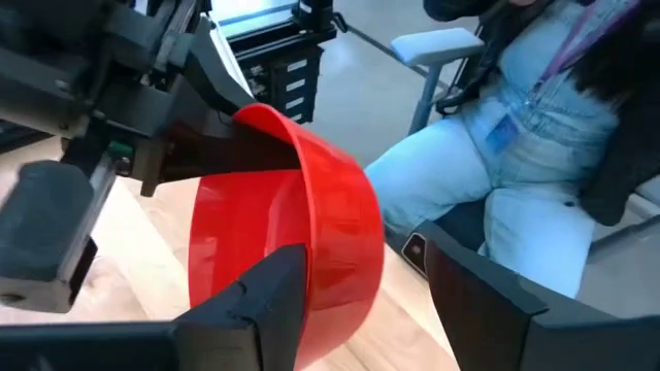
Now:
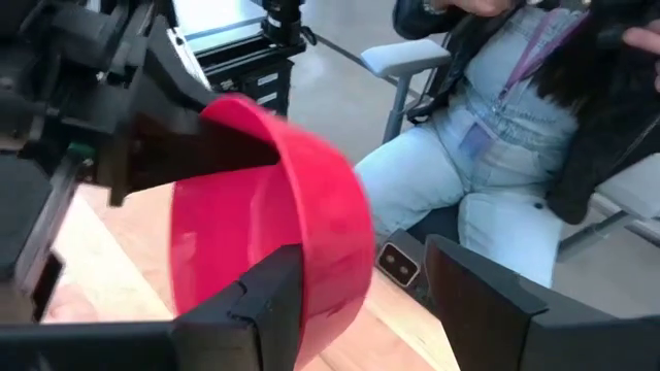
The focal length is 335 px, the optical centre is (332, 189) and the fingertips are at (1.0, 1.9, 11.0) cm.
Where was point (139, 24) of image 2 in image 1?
[181, 21]
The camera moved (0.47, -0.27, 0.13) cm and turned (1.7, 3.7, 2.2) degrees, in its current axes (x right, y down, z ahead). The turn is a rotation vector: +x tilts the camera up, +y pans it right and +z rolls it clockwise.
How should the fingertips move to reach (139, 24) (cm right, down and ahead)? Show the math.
Same point in image 1: (181, 21)
Lens distortion: small
Corrected for the turn = (181, 21) rotated by (-1.7, -3.7, -2.2) degrees = (150, 34)
Disparity in x = 150 − 139 = 11 px
Pixels from centre = 150 − 332 = -182 px
Depth = (focal length × move right − pixels from centre × move ahead) ÷ disparity = (335 × 0.47 − (-182) × 0.13) ÷ 11 = (157.45 − (-23.66)) ÷ 11 = 181.11 ÷ 11 = 16.5 cm
Right of the camera = (x − centre x) × depth ÷ focal length = (139 − 332) × 16.5 ÷ 335 = -9.5 cm
Down from the camera = (y − centre y) × depth ÷ focal length = (24 − 189) × 16.5 ÷ 335 = -8.1 cm
From the fingertips = (right, down, depth) − fingertips = (-9.5, -8.1, 16.5) − (1.0, 1.9, 11.0) = (-10.5, -10.0, 5.5) cm
Would closing now pinch that exact spot? no
